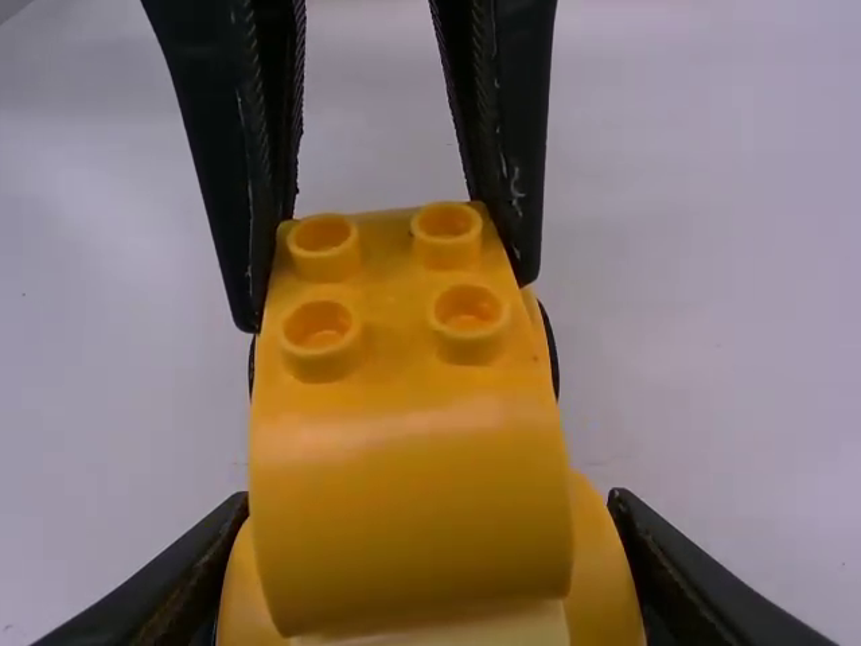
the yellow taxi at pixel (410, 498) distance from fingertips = 4 centimeters
